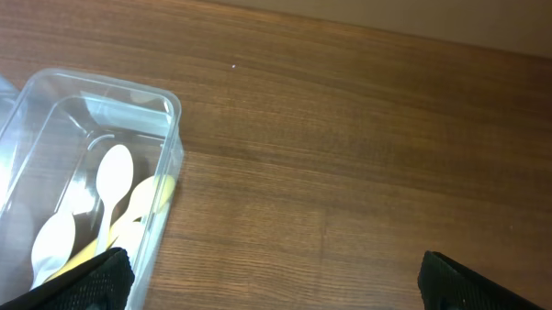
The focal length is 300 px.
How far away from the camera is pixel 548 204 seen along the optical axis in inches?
15.63

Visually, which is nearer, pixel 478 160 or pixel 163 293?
pixel 163 293

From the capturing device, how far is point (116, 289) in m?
0.087

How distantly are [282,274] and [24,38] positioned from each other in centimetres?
43.4

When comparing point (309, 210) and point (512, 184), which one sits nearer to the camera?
point (309, 210)

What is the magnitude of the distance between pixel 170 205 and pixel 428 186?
0.318m

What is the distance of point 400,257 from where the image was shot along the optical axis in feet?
1.132

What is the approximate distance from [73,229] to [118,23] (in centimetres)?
27.8

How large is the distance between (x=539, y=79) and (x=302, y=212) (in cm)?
45.2

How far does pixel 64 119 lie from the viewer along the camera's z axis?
299 millimetres

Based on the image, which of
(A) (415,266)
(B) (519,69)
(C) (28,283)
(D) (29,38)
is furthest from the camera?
(B) (519,69)

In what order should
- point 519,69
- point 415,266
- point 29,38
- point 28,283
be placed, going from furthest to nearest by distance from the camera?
point 519,69, point 29,38, point 415,266, point 28,283

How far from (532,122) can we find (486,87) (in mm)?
82

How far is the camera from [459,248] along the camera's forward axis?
0.359 meters

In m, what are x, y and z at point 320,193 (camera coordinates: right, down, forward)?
(0.053, 0.047, 0.358)

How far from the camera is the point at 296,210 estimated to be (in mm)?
347

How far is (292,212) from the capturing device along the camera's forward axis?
0.346 m

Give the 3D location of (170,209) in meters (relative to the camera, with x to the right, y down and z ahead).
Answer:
(-0.117, 0.060, 0.328)

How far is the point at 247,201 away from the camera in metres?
0.343

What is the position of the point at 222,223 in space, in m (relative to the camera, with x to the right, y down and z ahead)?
(-0.059, 0.076, 0.331)

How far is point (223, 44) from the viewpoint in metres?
0.414

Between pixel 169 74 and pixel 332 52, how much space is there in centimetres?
23.2

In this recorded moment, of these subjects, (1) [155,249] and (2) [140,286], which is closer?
(2) [140,286]
